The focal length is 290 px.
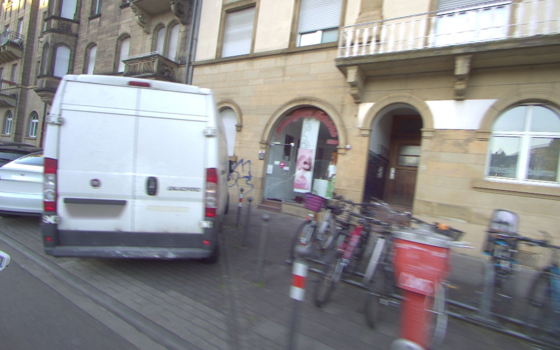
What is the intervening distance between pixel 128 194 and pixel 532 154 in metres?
8.48

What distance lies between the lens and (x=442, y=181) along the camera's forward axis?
7.20 m

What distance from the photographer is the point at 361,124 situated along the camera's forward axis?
837 cm

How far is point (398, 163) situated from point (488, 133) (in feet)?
12.3

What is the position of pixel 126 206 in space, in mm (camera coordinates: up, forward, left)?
(-364, 3477, 1842)

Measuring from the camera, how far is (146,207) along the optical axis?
11.6 feet

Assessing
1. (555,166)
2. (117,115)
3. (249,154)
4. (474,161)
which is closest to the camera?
(117,115)

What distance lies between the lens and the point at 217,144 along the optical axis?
11.9 ft

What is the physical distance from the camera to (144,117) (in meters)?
3.56

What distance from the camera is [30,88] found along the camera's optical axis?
877 inches

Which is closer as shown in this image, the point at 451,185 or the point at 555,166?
the point at 451,185

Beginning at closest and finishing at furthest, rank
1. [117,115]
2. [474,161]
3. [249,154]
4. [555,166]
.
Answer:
[117,115] → [474,161] → [555,166] → [249,154]

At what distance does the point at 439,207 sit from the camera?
719 centimetres

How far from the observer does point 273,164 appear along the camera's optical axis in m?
10.9

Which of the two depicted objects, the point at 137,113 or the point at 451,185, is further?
the point at 451,185

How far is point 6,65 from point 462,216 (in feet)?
111

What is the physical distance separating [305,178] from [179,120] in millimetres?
6432

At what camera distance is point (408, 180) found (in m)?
10.2

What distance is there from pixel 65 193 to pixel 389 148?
32.0ft

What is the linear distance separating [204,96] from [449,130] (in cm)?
626

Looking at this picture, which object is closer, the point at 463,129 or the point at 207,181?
the point at 207,181

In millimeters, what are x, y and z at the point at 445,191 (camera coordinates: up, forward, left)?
(-393, 7141, -4102)

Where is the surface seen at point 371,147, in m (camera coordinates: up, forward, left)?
(0.79, 8.56, -2.68)
